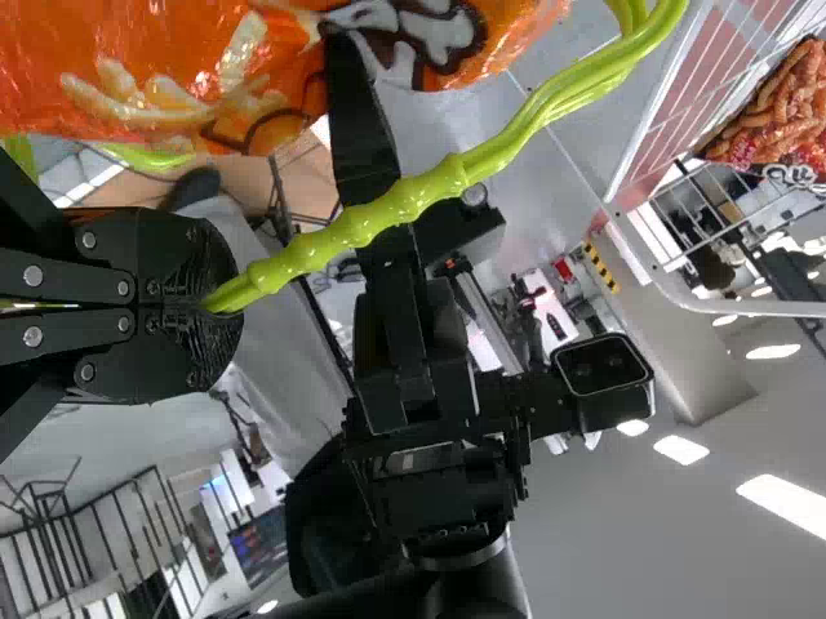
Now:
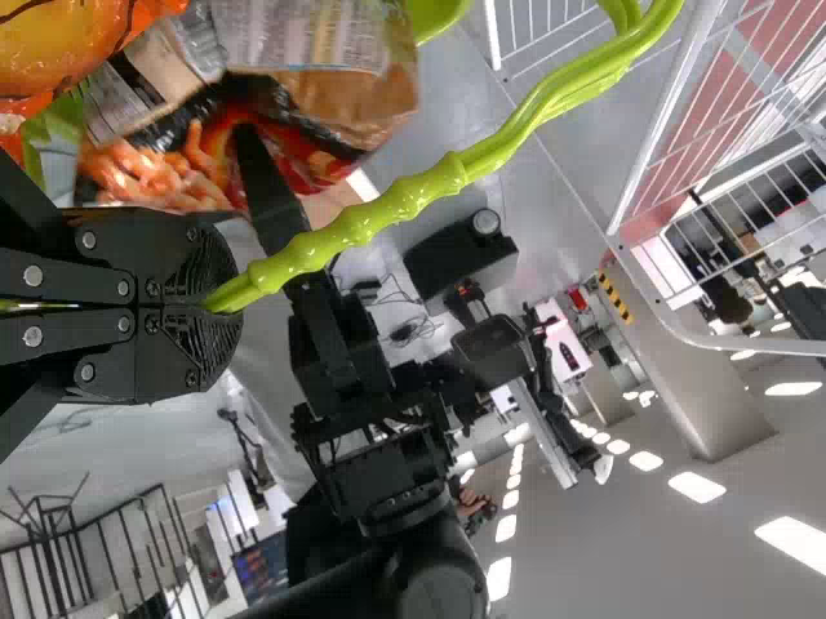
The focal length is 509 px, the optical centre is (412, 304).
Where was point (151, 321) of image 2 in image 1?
on the gripper
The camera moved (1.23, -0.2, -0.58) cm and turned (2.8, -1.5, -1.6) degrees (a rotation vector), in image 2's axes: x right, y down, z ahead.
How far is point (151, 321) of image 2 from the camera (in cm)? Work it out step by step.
Match in image 1: it moves with the camera, so can't triangulate
Estimated depth ≈ 15.0 cm
